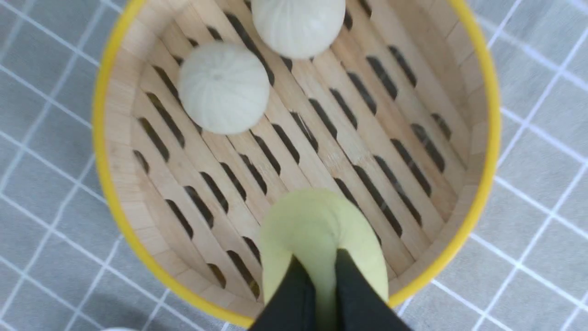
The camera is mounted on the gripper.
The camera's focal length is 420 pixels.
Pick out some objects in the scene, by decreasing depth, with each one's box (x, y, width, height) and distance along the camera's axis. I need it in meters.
- round bamboo steamer basket: [93, 0, 407, 326], 0.250 m
- white round object: [178, 41, 92, 94], 0.232 m
- white round object: [251, 0, 94, 59], 0.224 m

